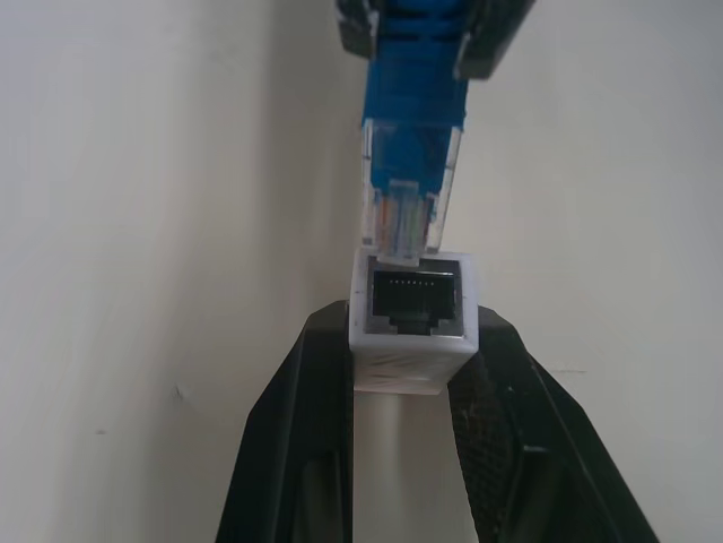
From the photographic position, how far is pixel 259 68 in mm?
123

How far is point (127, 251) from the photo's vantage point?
4.10 inches

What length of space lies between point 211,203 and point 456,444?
0.078 m

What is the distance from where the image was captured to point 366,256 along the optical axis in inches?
3.02

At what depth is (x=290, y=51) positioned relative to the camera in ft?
0.410

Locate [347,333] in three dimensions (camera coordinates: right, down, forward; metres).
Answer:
(-0.002, 0.010, 0.077)

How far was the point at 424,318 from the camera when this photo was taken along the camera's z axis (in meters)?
0.074

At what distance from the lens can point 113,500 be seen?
8.8 cm

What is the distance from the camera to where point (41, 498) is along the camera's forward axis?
0.286ft

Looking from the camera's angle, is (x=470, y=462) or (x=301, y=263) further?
(x=301, y=263)

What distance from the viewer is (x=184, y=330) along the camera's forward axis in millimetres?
99

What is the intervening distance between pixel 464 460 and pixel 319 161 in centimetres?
7.8

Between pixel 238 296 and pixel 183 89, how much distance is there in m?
0.061

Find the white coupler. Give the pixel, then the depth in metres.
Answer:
(409, 296), 0.075 metres

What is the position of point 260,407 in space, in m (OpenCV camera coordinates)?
(-0.015, 0.020, 0.065)

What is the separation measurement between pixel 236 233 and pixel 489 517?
8.0 centimetres

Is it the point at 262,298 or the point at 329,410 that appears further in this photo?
the point at 262,298
